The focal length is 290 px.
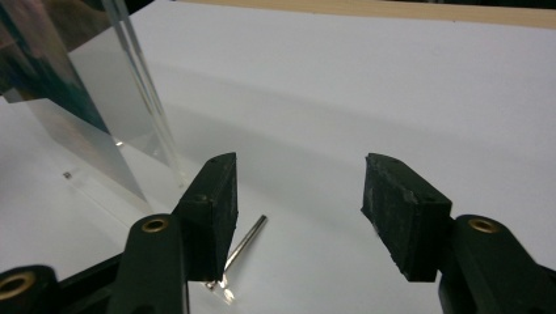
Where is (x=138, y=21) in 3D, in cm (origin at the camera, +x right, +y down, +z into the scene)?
(-28.3, -27.6, 57.7)

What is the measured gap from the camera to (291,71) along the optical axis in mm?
367

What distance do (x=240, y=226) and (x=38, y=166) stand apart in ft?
0.925

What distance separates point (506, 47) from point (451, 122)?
13.8 cm

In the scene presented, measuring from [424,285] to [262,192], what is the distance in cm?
14.1

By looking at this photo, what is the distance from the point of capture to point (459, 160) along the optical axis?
9.45 inches

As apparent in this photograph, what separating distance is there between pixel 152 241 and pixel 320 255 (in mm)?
171

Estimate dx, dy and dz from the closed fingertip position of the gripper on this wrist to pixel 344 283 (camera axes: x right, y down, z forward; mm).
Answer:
(37, 82, 85)

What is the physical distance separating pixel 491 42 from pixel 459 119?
0.446ft

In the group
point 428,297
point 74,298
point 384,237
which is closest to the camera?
point 74,298

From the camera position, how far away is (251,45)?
43.1 cm

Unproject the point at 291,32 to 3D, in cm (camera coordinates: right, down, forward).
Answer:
(2.2, -18.9, 43.1)

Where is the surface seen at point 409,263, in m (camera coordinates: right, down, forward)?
(0.035, 0.028, 0.075)

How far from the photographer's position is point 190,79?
15.81 inches

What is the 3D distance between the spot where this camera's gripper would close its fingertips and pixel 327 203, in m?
0.134

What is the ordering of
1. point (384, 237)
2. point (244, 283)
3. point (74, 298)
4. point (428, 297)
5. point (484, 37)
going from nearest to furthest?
point (74, 298)
point (384, 237)
point (428, 297)
point (244, 283)
point (484, 37)

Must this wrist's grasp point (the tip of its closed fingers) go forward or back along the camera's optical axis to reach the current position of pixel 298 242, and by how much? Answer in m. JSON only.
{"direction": "forward", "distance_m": 0.109}

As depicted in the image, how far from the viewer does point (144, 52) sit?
482mm

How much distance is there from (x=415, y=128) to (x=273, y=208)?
154 mm

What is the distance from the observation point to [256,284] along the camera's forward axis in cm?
20.8

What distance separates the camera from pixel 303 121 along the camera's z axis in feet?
1.001

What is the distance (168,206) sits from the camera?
0.268m

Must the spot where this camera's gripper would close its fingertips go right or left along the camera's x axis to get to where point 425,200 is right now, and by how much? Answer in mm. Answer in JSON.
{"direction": "right", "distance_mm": 27}

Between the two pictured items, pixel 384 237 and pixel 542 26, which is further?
pixel 542 26

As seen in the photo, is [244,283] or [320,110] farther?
[320,110]

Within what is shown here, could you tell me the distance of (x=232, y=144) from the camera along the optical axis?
0.997 feet

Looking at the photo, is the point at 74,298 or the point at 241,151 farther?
the point at 241,151
